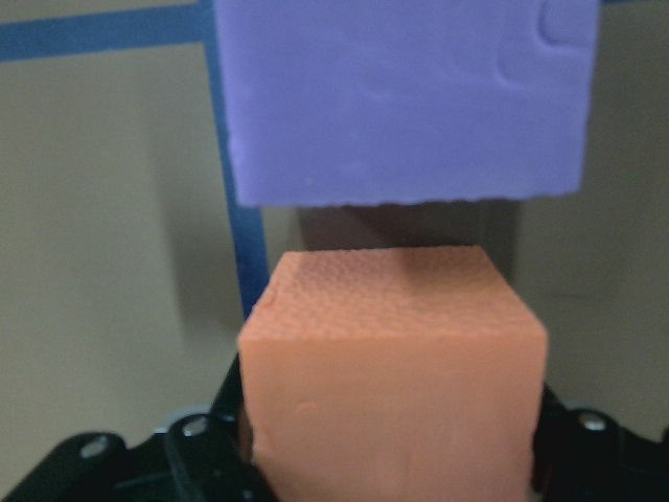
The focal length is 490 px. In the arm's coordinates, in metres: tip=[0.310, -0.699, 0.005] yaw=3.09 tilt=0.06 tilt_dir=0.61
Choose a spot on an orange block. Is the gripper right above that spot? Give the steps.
Orange block: at (393, 363)
Where the gripper would land: (378, 368)
Gap right in the image: about 0.003 m
Gap up in the image: about 0.029 m
Image right, in the arm's axes = (cos(yaw), sin(yaw)) = (cos(3.09), sin(3.09)) = (-0.999, 0.052)
Image up, in the arm's axes = (-sin(yaw), cos(yaw)) = (-0.052, -0.999)
Move = gap right * image right + gap up * image up = 0.003 * (-0.999, 0.052) + 0.029 * (-0.052, -0.999) = (-0.005, -0.029) m
Target = tip + move = (0.310, -0.699) + (-0.005, -0.029) = (0.305, -0.728) m
Length of the move = sqrt((-0.005)^2 + (-0.029)^2) = 0.029 m
Lined up (within 0.02 m)? 0.029 >= 0.02, so no
